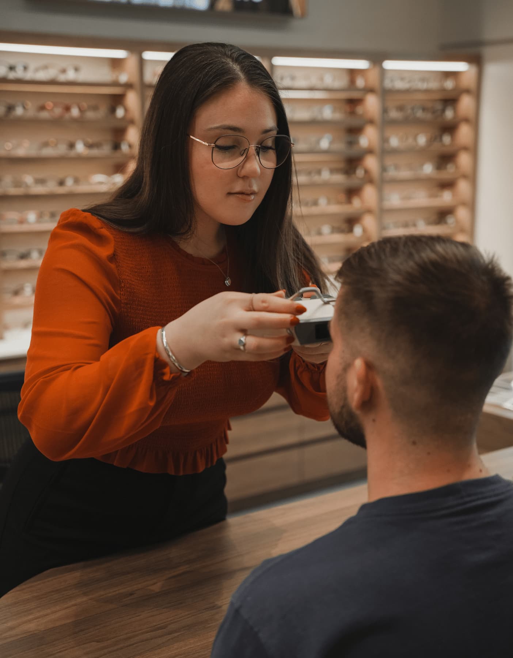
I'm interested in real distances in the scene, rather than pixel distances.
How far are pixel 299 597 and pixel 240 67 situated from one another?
1013 mm

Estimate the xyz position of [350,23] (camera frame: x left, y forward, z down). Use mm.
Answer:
(-654, 4668, -2122)

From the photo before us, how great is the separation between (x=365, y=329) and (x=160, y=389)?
386 millimetres

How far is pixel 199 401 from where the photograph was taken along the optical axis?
1.35 m

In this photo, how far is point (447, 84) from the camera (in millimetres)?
5145

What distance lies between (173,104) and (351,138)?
3.65 meters

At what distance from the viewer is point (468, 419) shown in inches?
32.9

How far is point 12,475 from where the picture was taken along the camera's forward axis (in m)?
1.43

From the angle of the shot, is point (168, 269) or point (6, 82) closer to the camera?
point (168, 269)

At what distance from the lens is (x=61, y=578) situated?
50.4 inches

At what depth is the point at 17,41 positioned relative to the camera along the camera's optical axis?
11.3ft

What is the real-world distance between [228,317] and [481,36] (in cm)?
490

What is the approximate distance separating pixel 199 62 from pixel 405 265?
726mm

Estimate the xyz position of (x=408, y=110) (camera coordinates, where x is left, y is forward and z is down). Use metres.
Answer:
(-1.13, 5.00, -1.62)

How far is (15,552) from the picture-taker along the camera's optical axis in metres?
1.39

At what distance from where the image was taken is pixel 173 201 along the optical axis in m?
1.36

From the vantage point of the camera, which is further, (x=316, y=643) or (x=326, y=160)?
(x=326, y=160)

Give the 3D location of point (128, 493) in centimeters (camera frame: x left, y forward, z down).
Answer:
(26, 139, 34)

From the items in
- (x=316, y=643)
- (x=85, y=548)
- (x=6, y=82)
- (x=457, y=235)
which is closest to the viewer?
(x=316, y=643)

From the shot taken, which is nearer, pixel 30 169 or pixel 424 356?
pixel 424 356

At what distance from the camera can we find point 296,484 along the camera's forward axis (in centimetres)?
395

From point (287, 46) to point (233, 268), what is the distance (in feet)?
11.1

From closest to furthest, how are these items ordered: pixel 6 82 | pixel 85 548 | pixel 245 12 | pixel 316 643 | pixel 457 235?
pixel 316 643
pixel 85 548
pixel 6 82
pixel 245 12
pixel 457 235
